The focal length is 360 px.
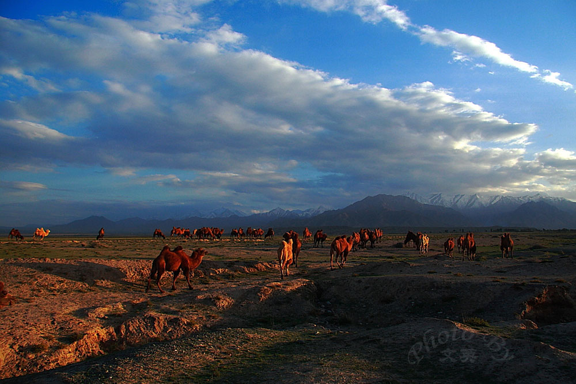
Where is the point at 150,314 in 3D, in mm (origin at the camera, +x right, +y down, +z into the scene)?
(-4742, 4197, 12203)

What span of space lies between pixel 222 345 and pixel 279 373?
2.86 m

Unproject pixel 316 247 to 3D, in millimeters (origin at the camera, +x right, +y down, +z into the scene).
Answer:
(3426, 6644, 42656)

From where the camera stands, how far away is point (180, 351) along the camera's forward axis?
9227mm

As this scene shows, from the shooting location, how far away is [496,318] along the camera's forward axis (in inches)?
509

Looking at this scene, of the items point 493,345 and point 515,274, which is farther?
point 515,274

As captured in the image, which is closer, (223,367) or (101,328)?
(223,367)

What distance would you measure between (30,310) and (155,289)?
17.7 feet

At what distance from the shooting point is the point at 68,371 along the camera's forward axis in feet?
26.8

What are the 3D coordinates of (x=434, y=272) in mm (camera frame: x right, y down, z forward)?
(8701, 4771, 21156)

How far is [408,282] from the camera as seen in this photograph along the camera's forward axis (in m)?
17.0

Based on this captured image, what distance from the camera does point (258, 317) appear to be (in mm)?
13969

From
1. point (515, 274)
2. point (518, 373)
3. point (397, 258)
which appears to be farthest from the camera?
point (397, 258)

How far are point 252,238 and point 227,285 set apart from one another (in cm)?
5589

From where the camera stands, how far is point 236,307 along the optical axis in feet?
47.0

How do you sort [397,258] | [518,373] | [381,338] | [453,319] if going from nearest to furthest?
[518,373] → [381,338] → [453,319] → [397,258]

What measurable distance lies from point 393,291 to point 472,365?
9351mm

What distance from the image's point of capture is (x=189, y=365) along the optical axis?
8.37 m

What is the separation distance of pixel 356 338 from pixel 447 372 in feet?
10.4

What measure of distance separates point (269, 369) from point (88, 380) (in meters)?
3.82

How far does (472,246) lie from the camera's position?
30703 mm

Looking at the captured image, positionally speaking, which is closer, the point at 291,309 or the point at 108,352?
the point at 108,352

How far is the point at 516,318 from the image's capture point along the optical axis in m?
12.7
